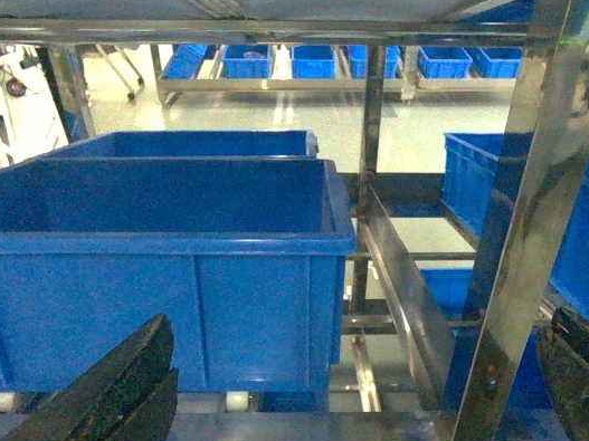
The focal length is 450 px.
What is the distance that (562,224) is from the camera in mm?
274

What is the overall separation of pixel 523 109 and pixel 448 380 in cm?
24.8

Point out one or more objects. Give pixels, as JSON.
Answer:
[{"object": "steel post", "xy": [524, 229]}]

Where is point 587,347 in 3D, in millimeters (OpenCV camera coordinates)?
(56, 25, 84)

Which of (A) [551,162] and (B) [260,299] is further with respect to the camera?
(B) [260,299]

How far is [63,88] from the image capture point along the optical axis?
0.959 metres

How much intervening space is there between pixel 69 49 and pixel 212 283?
0.749 m

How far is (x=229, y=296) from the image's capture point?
1.327 ft

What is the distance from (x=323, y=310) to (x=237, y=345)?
89 millimetres

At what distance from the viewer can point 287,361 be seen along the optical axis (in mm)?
434

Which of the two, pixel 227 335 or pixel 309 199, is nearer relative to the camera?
pixel 227 335

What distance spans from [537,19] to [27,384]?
52.9cm

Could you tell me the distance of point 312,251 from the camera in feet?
1.202

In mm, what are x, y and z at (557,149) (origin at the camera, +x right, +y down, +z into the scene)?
(150, -41, 250)

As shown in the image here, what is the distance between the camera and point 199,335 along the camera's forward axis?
0.417m

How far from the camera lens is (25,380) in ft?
1.507

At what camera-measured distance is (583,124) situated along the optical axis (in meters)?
0.243

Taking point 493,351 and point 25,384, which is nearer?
point 493,351
